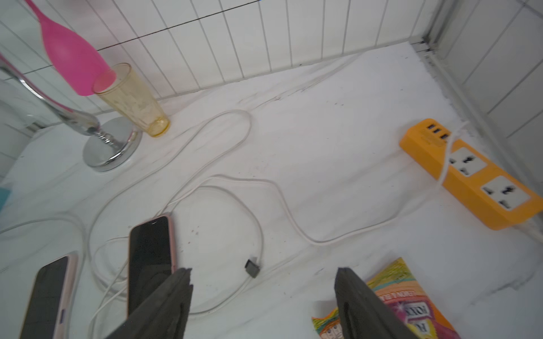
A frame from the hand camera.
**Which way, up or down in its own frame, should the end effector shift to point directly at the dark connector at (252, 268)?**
down

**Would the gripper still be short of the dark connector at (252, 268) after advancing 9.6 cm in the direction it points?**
yes

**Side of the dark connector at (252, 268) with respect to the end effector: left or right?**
left

